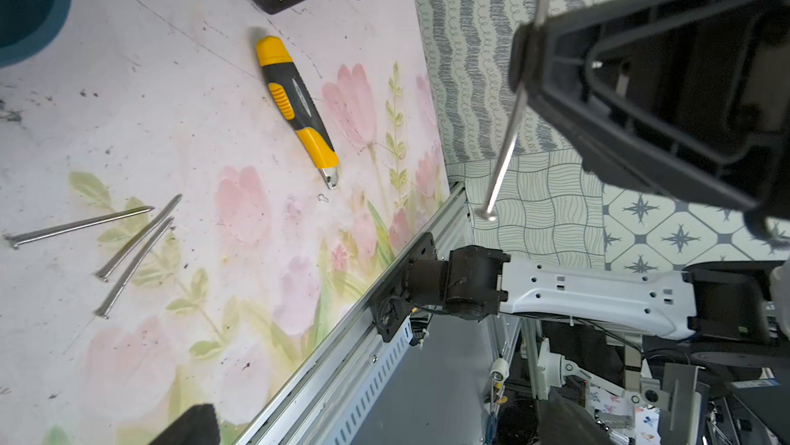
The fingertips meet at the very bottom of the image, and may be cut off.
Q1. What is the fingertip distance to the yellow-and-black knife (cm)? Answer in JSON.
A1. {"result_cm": 30.4}

